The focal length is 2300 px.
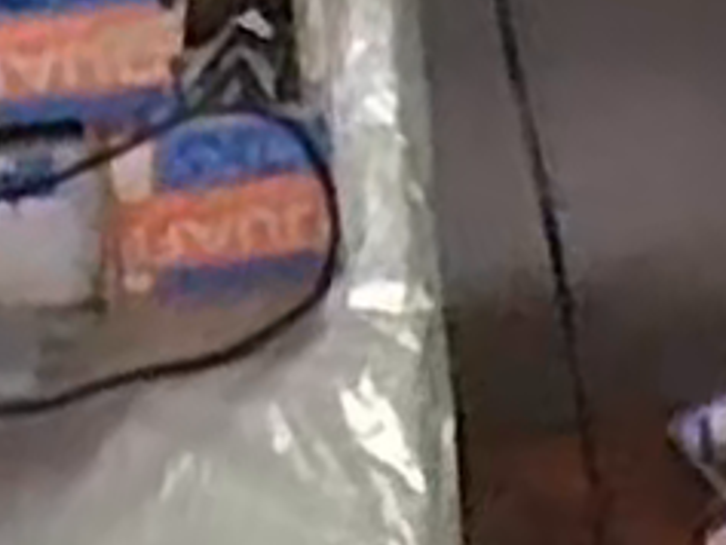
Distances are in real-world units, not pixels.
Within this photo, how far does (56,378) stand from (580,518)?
0.846 meters

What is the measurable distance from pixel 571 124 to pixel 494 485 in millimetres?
285

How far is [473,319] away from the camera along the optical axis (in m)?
1.531

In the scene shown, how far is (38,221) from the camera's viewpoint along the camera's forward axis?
829 mm

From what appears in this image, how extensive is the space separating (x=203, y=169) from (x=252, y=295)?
0.207 feet

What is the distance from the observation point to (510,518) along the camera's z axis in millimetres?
1608

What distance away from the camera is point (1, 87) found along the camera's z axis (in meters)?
0.781

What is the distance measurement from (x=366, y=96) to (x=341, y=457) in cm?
18.3

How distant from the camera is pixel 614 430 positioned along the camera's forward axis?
1.592 metres

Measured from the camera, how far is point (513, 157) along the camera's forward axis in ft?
4.666

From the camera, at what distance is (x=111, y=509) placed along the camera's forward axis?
79.1 centimetres

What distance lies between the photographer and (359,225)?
844 mm

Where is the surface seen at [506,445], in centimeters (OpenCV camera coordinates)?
(9.9, 11.9, 159.0)

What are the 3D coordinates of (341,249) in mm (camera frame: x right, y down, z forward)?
(-8, -8, 839)

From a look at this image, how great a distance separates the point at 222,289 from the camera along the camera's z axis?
2.795ft

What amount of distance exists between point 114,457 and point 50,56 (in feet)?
0.458

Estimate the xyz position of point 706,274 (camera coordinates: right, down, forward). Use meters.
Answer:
(0.230, 0.001, 1.539)

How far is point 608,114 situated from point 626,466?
283 mm
